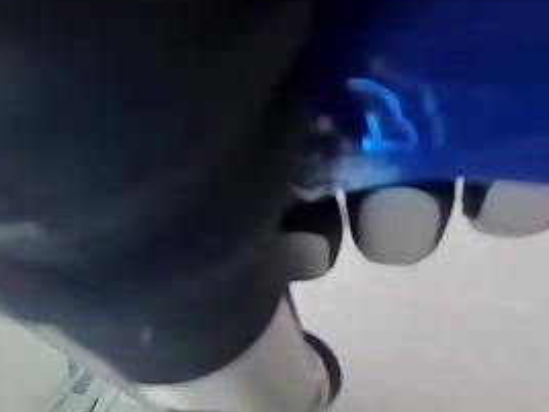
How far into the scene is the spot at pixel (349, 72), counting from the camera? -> 84 mm
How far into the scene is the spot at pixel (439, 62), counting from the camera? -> 81 mm
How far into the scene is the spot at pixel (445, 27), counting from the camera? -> 78 mm
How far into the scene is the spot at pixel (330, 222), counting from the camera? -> 125 mm
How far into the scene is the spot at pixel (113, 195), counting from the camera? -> 67 mm
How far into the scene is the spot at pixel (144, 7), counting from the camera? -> 54 mm
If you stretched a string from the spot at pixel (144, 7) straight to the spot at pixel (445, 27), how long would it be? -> 41 mm
